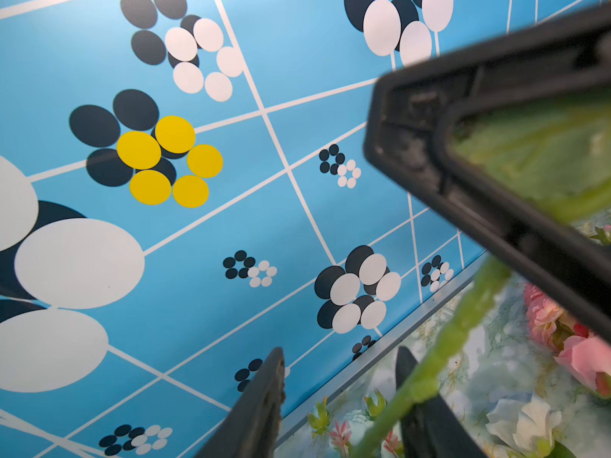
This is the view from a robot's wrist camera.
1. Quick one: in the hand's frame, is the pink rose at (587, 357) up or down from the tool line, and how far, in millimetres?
down: 189 mm
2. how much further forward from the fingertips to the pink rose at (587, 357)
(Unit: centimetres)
13.6 cm
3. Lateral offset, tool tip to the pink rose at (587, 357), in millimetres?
right: 299 mm
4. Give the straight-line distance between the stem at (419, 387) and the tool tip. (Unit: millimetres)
34 mm
